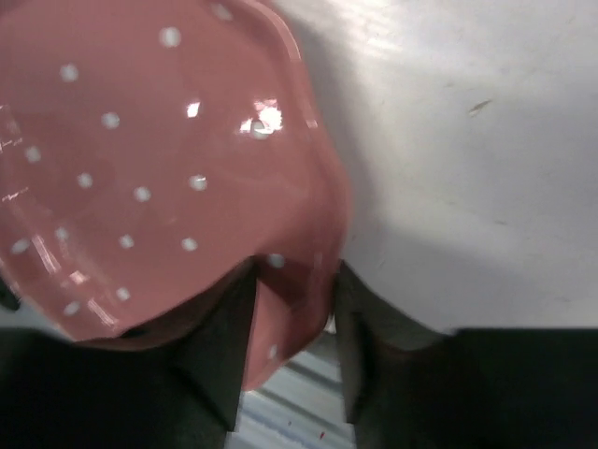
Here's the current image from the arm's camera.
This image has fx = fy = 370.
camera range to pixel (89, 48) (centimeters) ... 13.8
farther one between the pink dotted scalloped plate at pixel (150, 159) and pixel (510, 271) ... pink dotted scalloped plate at pixel (150, 159)
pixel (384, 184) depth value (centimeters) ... 13.3
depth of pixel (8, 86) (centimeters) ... 15.6
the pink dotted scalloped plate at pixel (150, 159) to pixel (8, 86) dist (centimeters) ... 7.2
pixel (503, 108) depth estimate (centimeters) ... 11.1
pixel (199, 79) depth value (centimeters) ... 12.9
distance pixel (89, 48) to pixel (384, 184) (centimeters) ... 12.3
